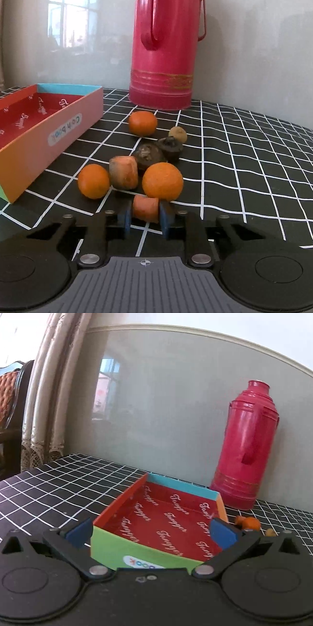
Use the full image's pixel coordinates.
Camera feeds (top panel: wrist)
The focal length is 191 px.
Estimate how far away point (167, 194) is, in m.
0.165
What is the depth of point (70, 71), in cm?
54.6
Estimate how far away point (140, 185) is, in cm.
19.8
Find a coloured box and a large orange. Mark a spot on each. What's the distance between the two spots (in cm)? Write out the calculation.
Coloured box: pixel (49, 138), depth ≈ 20.2 cm
Large orange: pixel (162, 181), depth ≈ 16.6 cm
Difference in the image plane ≈ 13.4 cm
Depth difference = 20.2 − 16.6 = 3.6 cm
Total distance = √(difference in the image plane² + depth difference²) = √(13.4² + 3.6²) = 13.9 cm
